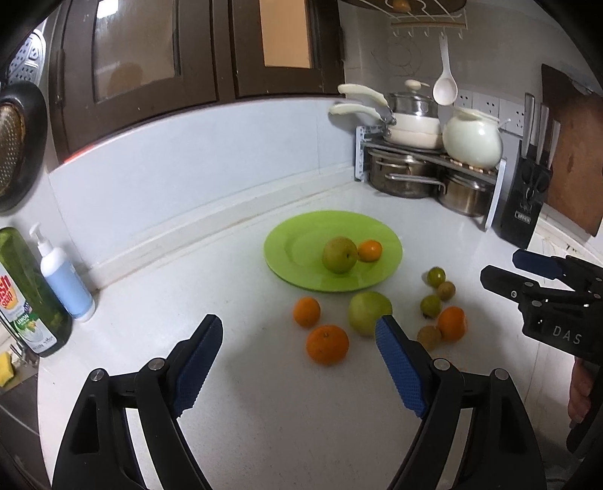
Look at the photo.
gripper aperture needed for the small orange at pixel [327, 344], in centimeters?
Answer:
4.2 centimeters, roughly.
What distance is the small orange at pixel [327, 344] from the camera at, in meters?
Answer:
Depth: 0.206 meters.
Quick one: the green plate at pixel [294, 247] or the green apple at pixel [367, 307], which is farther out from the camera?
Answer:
The green plate, I'd say.
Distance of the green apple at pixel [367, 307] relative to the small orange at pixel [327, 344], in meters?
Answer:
approx 0.057 meters
